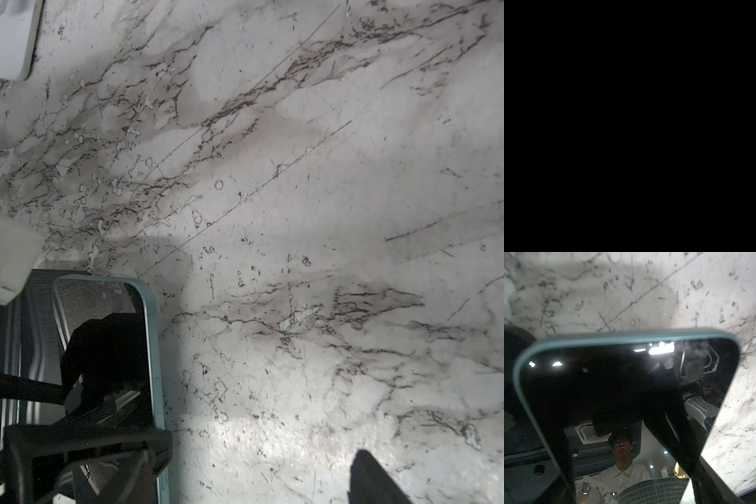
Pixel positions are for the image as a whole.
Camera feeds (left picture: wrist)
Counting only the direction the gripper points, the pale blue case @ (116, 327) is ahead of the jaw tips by 8.1 cm.
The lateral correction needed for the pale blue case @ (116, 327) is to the left.
